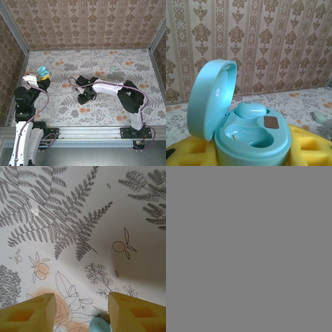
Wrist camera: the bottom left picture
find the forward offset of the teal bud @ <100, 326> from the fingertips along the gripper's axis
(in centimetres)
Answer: Estimated 0.6 cm.
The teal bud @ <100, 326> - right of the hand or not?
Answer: Yep.
